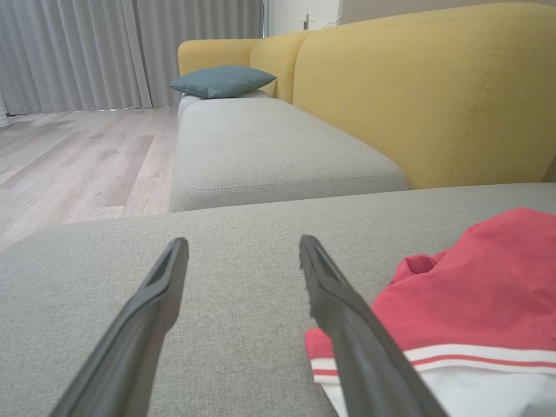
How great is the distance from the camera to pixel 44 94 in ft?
9.775

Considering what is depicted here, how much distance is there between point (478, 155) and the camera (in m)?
0.658

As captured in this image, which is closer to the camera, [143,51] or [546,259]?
[546,259]

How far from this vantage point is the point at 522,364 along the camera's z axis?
7.23 inches

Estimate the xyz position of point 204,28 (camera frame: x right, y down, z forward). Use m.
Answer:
(-0.833, -2.050, 3.182)

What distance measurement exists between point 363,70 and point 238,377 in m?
0.981

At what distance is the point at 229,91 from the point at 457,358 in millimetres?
1616

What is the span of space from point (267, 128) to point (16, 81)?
12.262 feet

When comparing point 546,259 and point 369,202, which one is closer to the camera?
point 546,259

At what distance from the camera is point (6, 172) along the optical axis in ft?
4.827

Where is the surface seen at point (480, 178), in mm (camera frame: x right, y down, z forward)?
(451, -67, 684)

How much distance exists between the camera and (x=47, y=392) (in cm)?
17.5

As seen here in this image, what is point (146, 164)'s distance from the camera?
1.625 meters

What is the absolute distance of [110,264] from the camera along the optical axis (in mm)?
301

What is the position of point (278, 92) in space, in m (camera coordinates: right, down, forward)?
(-0.003, -0.716, 1.793)

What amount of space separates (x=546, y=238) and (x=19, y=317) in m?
0.466

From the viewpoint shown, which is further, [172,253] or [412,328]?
[412,328]

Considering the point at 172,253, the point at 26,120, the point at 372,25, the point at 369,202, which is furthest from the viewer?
the point at 26,120

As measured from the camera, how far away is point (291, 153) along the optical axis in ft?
2.331

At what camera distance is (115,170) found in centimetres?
154.3

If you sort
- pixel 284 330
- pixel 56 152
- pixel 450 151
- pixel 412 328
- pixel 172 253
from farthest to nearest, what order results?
pixel 56 152 → pixel 450 151 → pixel 284 330 → pixel 412 328 → pixel 172 253

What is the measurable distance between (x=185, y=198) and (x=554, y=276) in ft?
1.832

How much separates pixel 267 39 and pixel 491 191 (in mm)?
2105
